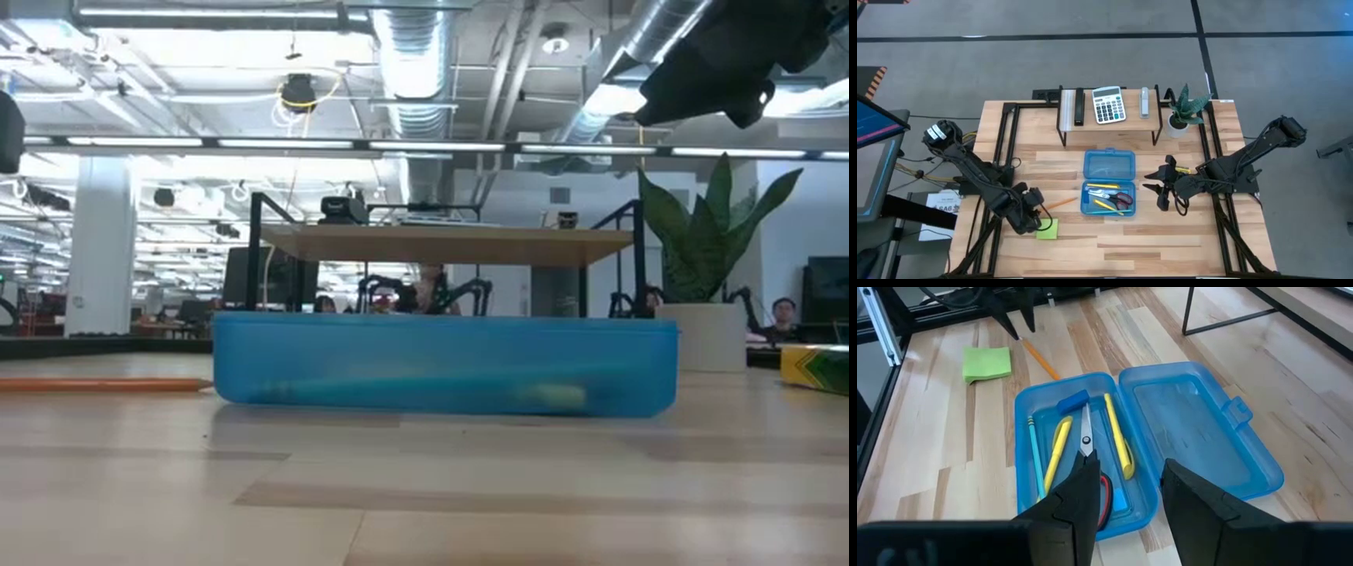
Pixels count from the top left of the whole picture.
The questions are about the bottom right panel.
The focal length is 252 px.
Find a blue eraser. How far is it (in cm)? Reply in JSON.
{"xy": [1073, 402], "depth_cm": 36.8}
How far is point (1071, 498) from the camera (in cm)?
6.8
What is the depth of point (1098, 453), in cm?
32.8
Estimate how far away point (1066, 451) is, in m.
0.333
